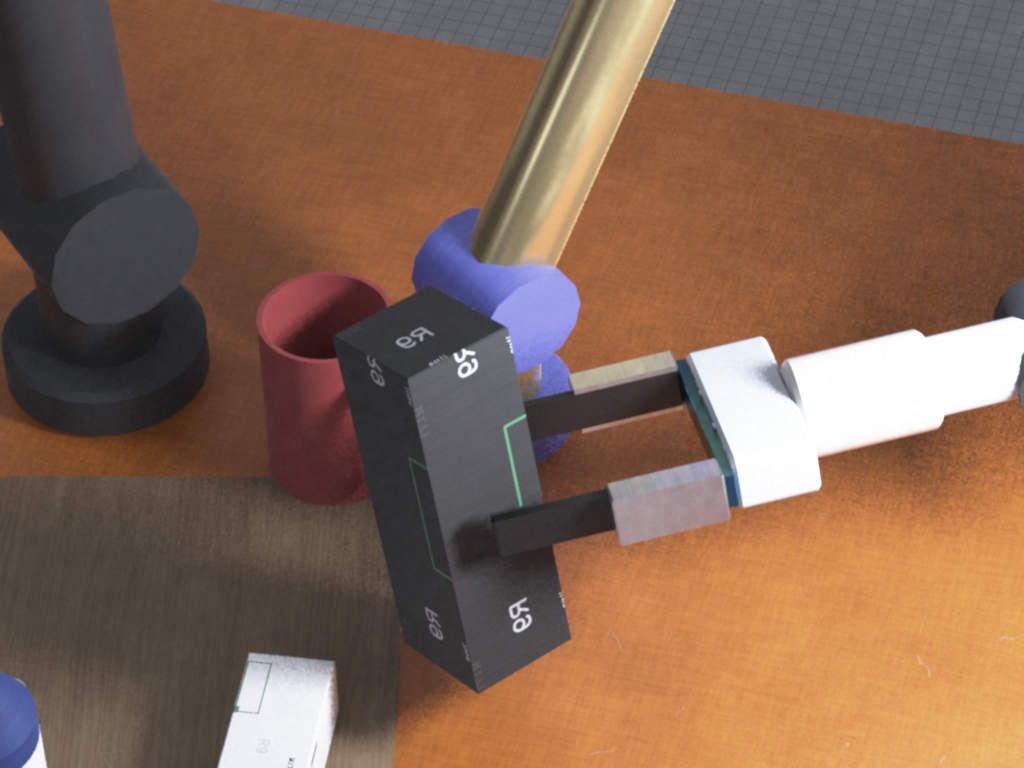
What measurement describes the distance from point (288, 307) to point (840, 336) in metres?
0.351

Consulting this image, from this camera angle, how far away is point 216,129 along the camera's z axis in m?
2.133

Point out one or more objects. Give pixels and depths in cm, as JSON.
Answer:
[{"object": "mug", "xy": [312, 387], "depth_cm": 181.1}]

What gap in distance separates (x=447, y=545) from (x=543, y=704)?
15.4 centimetres

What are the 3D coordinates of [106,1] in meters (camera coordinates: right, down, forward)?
(-0.222, -0.209, 1.768)

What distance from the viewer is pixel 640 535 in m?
1.643

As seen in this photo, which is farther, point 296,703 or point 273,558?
point 273,558

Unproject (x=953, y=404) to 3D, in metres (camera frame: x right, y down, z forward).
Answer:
(0.231, 0.011, 1.688)

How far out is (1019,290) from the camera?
5.596ft

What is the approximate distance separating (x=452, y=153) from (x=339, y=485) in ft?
1.083

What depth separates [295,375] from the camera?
1.808 metres

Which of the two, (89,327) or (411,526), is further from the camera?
(89,327)

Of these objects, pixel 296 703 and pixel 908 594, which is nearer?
pixel 296 703

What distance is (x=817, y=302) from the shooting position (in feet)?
6.564

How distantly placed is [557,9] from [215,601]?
63.61 inches

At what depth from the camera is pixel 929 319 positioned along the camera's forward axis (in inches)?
78.26

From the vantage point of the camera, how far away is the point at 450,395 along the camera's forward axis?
5.312 feet

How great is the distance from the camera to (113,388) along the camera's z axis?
190.1 cm
